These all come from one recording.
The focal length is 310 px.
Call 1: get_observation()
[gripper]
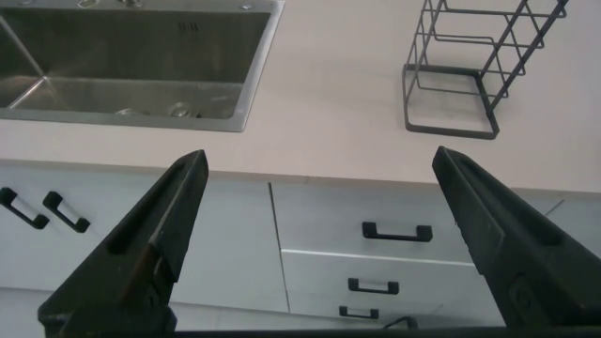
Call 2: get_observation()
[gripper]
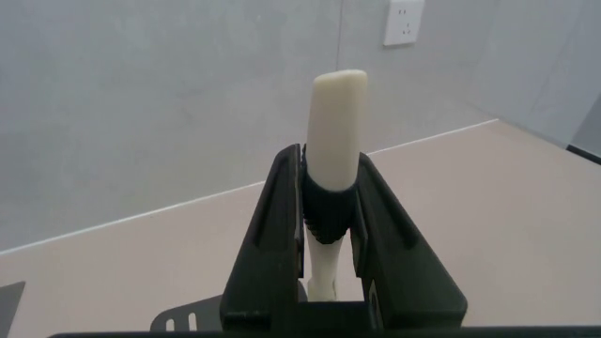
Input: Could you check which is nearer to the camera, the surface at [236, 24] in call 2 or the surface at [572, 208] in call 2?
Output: The surface at [236, 24] in call 2
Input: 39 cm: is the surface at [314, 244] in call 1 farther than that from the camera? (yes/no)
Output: Yes
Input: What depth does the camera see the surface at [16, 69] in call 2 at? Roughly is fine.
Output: ~38 cm
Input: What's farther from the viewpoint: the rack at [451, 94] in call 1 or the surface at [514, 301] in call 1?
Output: The rack at [451, 94] in call 1
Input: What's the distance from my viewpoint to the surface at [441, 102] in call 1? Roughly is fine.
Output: ~43 cm
